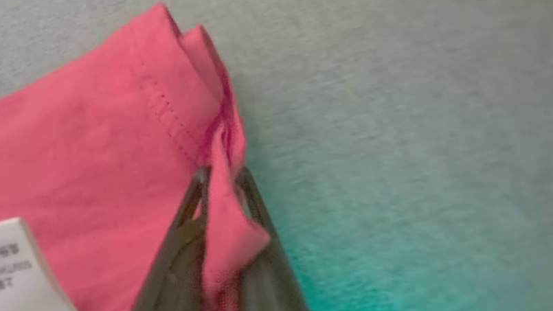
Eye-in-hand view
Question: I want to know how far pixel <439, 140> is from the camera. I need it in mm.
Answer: 123 mm.

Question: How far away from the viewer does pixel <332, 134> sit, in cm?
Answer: 12.5 cm.

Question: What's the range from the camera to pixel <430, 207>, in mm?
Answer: 113 mm.

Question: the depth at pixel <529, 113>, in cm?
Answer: 12.7 cm.

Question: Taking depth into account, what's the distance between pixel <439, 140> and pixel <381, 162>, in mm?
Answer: 21 mm.

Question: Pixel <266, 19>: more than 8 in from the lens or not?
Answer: Nope.

